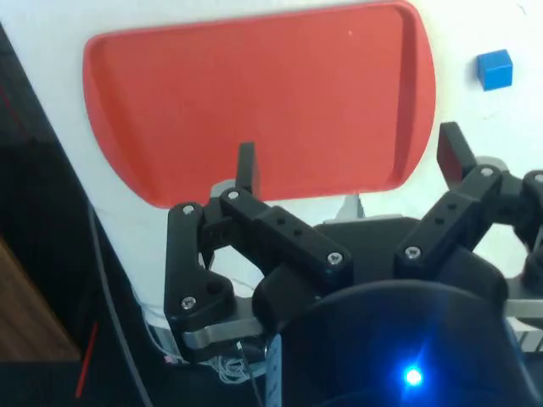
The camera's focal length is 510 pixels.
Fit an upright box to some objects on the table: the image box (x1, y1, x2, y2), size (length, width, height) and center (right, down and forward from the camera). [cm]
blue cube: [477, 49, 513, 92], [3.0, 2.8, 2.8], [23.7, -14.3, 55.7] cm

